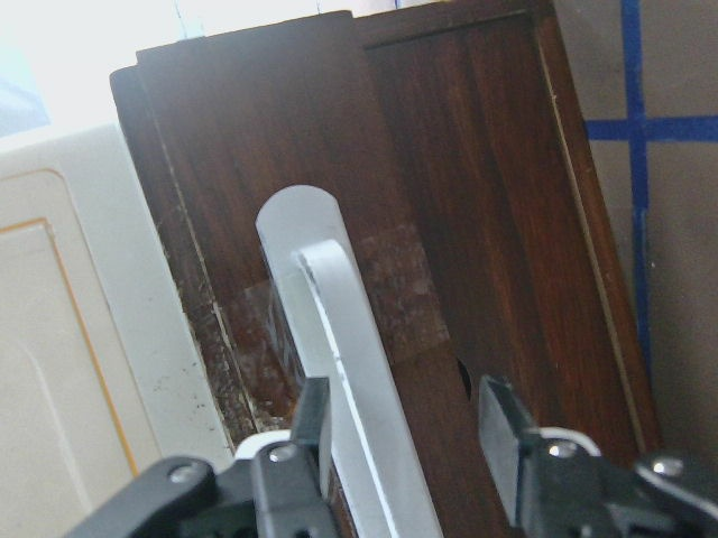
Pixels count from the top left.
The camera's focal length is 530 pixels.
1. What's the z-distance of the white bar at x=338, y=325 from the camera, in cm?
18.0
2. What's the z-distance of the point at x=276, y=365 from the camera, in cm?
21.6
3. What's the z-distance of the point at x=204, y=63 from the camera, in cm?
19.9
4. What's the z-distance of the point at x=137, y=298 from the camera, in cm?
21.6
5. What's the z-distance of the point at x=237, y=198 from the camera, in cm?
20.6
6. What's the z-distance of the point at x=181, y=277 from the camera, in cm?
21.4
